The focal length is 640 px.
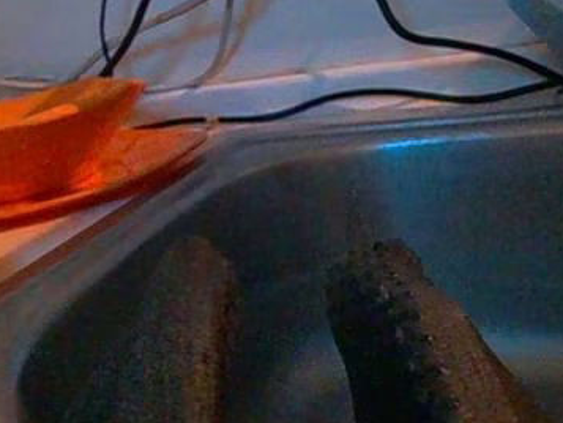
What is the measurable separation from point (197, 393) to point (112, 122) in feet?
1.237

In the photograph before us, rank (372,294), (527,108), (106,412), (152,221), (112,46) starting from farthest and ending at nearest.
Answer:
(112,46)
(527,108)
(152,221)
(372,294)
(106,412)

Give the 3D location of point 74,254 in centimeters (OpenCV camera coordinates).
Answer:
(-10.9, 2.3, 32.6)

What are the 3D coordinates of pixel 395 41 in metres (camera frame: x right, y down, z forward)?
(0.094, -0.141, 0.535)

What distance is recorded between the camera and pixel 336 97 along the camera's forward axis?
0.551 m

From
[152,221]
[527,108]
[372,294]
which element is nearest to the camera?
[372,294]

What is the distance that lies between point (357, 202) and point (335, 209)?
17mm

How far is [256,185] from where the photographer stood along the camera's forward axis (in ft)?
1.461

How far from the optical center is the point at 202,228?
1.304 ft

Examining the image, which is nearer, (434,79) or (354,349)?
(354,349)

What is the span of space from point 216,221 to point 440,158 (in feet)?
0.541

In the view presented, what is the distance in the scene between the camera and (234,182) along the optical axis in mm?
435

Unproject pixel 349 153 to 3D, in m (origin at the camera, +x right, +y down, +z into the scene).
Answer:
(0.049, -0.042, 0.465)

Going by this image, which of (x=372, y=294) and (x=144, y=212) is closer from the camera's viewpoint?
(x=372, y=294)

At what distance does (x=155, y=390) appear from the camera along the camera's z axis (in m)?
0.065

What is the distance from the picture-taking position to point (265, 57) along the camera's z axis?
57.3 cm

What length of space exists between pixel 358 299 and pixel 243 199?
1.133 feet

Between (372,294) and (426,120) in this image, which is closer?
(372,294)

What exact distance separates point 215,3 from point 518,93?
0.880 ft

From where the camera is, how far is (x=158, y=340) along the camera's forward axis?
7.1 cm

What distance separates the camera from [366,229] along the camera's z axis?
0.473 meters

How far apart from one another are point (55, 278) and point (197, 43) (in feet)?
1.135

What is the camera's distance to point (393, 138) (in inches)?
18.27
